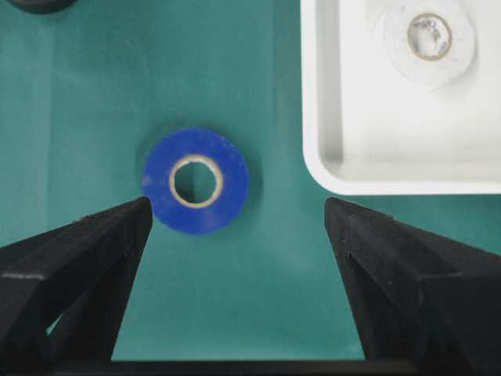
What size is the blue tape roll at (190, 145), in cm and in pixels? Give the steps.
Physical span ≈ 7.3 cm
Edges: (142, 181), (247, 181)
Span in the image = 247 - 142 = 105 px
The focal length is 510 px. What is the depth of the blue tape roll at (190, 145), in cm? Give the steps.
Distance = focal length * physical span / span in the image = 510 * 7.3 / 105 = 35.5 cm
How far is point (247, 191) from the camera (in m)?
0.360
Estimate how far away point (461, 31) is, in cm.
38.9
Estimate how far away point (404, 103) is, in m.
0.397
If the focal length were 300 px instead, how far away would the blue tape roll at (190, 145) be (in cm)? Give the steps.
Distance = focal length * physical span / span in the image = 300 * 7.3 / 105 = 20.9 cm
